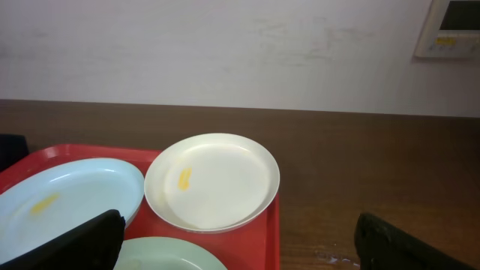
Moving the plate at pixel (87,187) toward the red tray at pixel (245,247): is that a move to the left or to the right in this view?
Right

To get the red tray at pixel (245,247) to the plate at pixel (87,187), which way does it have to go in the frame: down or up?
Up

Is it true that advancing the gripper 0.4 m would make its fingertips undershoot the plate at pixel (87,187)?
Nope

